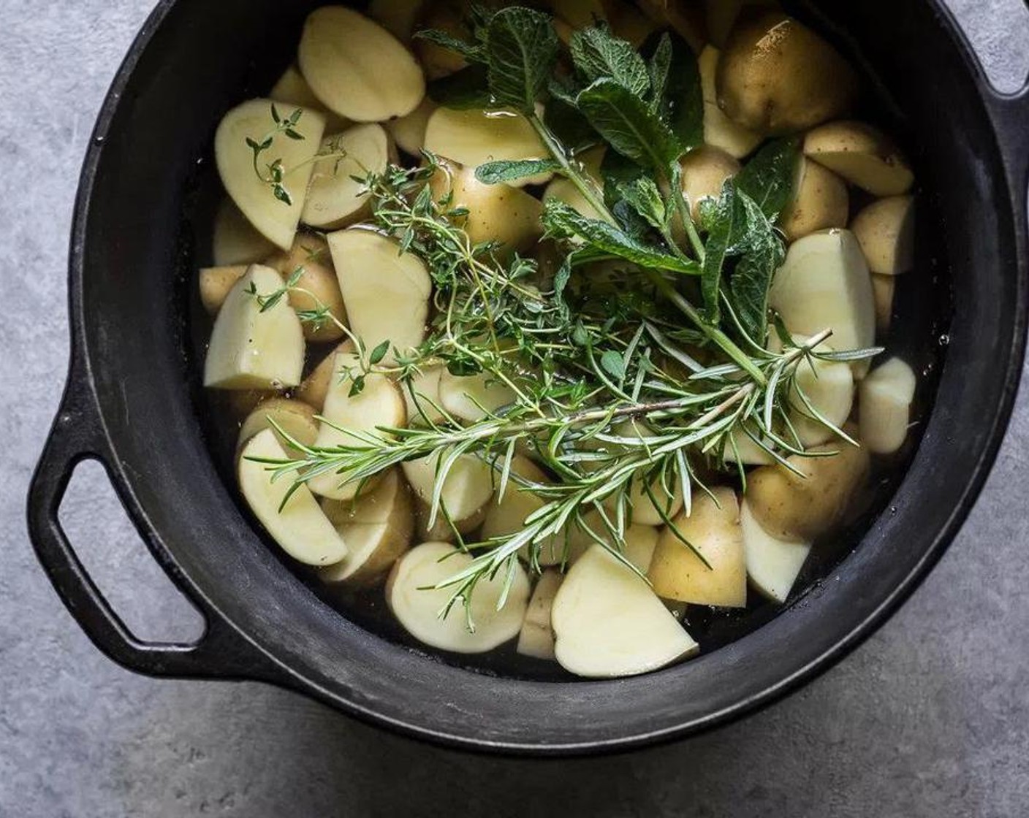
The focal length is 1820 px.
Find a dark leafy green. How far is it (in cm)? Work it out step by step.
Position in the image: (628, 125)
Edge pixels: (585, 88), (675, 161)
Span in pixels = sqrt((675 - 585)**2 + (161 - 88)**2) = 116 px
Actual span ~ 3.4 cm
Depth = focal length * actual span / span in pixels = 1820 * 3.4 / 116 = 53.3 cm
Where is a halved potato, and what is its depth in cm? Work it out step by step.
Position in the image: (253, 184)
Edge pixels: (255, 100), (283, 249)
Span in pixels = sqrt((283 - 255)**2 + (249 - 100)**2) = 152 px
Actual span ~ 5.0 cm
Depth = focal length * actual span / span in pixels = 1820 * 5.0 / 152 = 59.9 cm
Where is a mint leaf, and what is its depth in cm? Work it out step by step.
Position in the image: (608, 239)
Edge pixels: (544, 213), (696, 273)
Span in pixels = sqrt((696 - 544)**2 + (273 - 213)**2) = 163 px
Actual span ~ 4.8 cm
Depth = focal length * actual span / span in pixels = 1820 * 4.8 / 163 = 53.6 cm
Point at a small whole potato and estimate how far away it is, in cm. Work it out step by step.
Position in the image: (781, 75)
Edge pixels: (721, 53), (851, 100)
Span in pixels = sqrt((851 - 721)**2 + (100 - 53)**2) = 138 px
Actual span ~ 4.4 cm
Depth = focal length * actual span / span in pixels = 1820 * 4.4 / 138 = 58.0 cm
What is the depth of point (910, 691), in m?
0.627
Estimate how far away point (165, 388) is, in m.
0.597
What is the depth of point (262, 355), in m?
0.588
